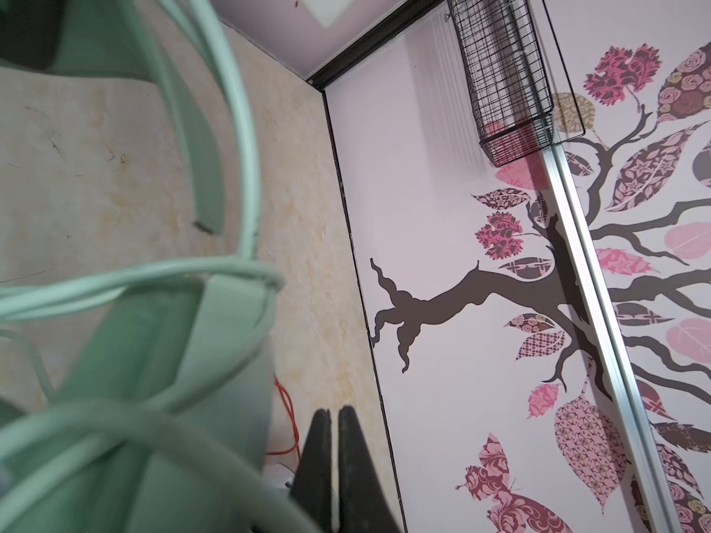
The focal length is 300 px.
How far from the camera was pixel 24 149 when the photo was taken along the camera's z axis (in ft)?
0.828

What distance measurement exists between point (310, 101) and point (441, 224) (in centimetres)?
40.0

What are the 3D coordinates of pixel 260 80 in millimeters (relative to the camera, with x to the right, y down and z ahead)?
(-185, -336, 551)

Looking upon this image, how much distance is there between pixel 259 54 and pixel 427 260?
20.66 inches

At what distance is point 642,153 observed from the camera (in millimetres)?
483

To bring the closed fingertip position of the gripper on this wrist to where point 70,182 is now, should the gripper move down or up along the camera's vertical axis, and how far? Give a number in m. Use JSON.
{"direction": "up", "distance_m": 0.126}

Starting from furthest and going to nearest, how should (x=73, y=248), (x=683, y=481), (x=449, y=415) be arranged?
(x=449, y=415) → (x=683, y=481) → (x=73, y=248)

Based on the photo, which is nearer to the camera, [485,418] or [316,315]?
[316,315]

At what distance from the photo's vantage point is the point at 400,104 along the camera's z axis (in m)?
0.680

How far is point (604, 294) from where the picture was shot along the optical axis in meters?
0.490

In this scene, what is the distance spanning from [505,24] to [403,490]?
0.916m

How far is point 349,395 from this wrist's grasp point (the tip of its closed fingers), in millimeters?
528

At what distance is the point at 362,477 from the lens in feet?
0.219

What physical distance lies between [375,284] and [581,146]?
0.451 m

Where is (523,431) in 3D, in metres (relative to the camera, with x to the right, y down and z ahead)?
(0.310, 0.286, 0.596)

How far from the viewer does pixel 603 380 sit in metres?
0.530

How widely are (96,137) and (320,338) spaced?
418 millimetres

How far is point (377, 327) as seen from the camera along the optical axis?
0.730 m

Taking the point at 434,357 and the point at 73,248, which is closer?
the point at 73,248

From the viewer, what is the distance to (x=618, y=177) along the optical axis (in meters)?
0.500

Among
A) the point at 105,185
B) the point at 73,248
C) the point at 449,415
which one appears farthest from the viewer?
the point at 449,415

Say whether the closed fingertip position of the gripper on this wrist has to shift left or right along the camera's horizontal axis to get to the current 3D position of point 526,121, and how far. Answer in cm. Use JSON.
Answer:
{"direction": "right", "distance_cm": 29.3}

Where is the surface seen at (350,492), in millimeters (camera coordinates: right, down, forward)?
(-1, 44, 65)

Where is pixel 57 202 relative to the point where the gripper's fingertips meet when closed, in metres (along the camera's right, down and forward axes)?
(-0.281, -0.104, 0.171)

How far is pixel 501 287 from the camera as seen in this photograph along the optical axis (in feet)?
1.971

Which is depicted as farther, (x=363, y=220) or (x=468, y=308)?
(x=363, y=220)

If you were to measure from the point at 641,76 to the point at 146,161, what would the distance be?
28.23 inches
